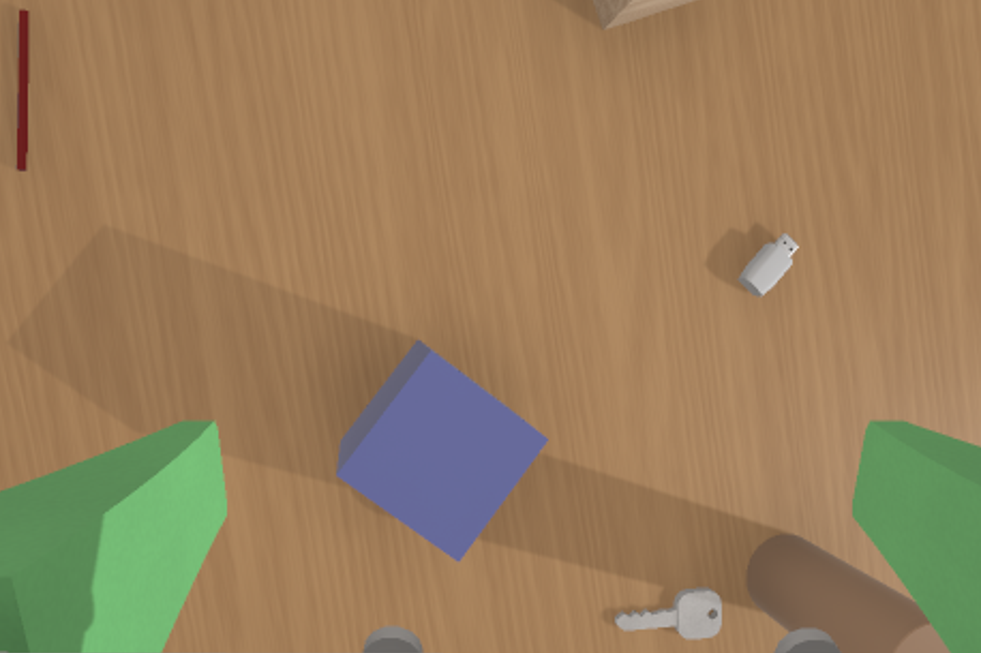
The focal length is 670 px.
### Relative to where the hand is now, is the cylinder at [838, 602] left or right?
Right

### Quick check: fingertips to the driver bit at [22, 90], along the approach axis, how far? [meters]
0.131 m

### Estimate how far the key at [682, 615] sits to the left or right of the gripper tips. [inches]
Right: 2.7 in

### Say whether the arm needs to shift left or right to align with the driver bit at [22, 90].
Left

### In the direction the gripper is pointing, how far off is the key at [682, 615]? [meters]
0.116 m

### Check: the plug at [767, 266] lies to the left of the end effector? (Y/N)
N

